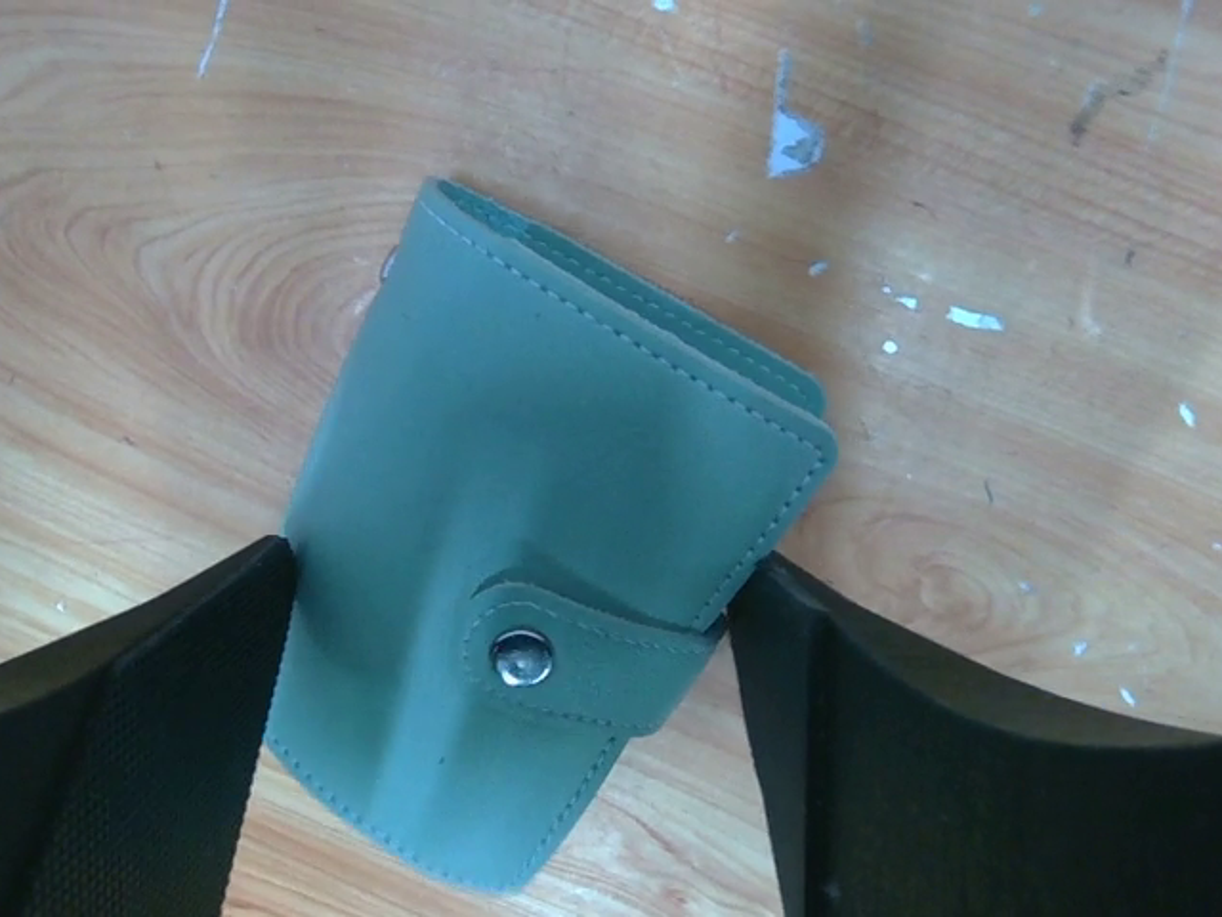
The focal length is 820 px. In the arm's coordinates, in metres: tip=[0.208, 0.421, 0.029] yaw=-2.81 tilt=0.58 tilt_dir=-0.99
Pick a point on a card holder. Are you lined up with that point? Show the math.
Card holder: pixel (571, 457)
Where the gripper would land: (511, 561)
Gap right in the image: about 0.013 m
Gap up in the image: about 0.028 m
Image right, in the arm's axes = (cos(yaw), sin(yaw)) = (cos(-2.81), sin(-2.81)) = (-0.946, -0.326)
Image up, in the arm's axes = (-sin(yaw), cos(yaw)) = (0.326, -0.946)
Move = gap right * image right + gap up * image up = 0.013 * (-0.946, -0.326) + 0.028 * (0.326, -0.946) = (-0.003, -0.031) m
Goal = tip + move = (0.208, 0.421) + (-0.003, -0.031) = (0.205, 0.390) m
Length of the move = sqrt((-0.003)^2 + (-0.031)^2) = 0.031 m
Lined up (within 0.02 m)? 0.031 >= 0.02, so no
